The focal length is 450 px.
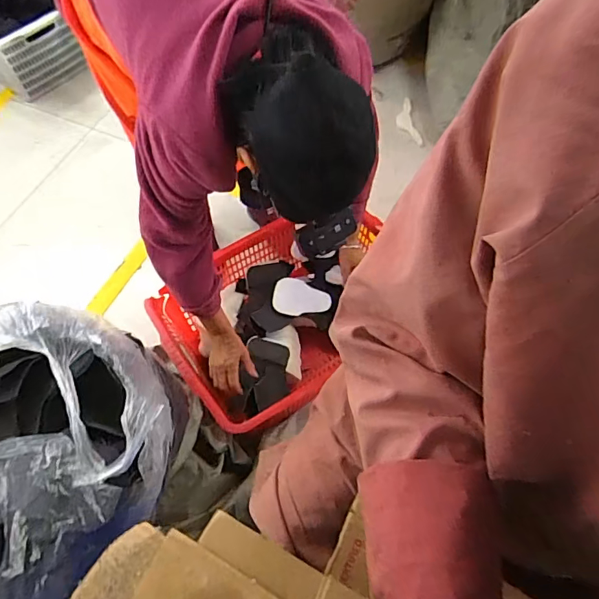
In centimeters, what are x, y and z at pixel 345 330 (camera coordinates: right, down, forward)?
(3.8, 2.6, 38.0)

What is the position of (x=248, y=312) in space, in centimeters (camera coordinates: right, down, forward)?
(-12.2, 3.0, 108.3)

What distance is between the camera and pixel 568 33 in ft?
0.611

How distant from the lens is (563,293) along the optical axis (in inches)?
8.39

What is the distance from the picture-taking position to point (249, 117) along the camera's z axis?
56.1 cm

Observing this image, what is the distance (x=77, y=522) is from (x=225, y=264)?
2.260 feet

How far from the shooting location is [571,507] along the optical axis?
31.3 cm

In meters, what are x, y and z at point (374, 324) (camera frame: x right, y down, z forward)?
(0.061, 0.020, 0.368)

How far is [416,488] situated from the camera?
0.999 feet

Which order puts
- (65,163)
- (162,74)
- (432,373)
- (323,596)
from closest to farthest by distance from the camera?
(432,373) < (323,596) < (162,74) < (65,163)

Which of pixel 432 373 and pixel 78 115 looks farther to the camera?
pixel 78 115

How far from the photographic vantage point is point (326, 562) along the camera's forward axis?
0.498 m

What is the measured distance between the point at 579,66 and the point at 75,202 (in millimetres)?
1646

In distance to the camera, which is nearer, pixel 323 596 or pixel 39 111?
pixel 323 596

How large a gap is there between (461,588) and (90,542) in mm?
434

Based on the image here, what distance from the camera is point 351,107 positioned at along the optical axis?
1.693 ft

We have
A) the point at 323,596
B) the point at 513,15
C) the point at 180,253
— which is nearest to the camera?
the point at 323,596

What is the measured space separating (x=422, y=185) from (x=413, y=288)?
65 mm

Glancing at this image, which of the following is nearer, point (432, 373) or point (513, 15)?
point (432, 373)

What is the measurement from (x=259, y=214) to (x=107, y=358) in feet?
2.753

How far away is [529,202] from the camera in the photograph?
0.649 ft

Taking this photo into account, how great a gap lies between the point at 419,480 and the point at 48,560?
17.39 inches

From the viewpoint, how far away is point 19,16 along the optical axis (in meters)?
1.525
